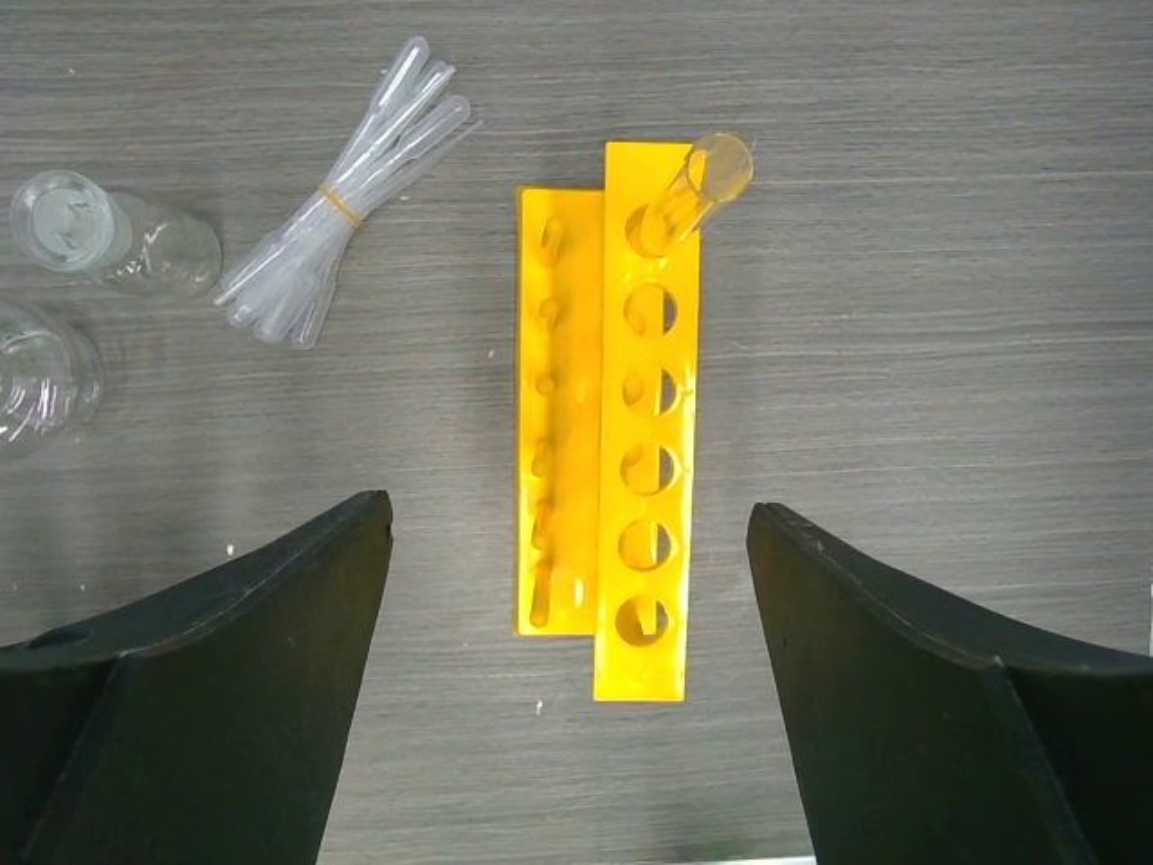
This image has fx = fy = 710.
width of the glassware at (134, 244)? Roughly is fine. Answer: Approximately 4 centimetres.
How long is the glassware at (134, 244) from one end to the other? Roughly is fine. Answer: Approximately 9 centimetres.
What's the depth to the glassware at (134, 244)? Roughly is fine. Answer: Approximately 29 centimetres.
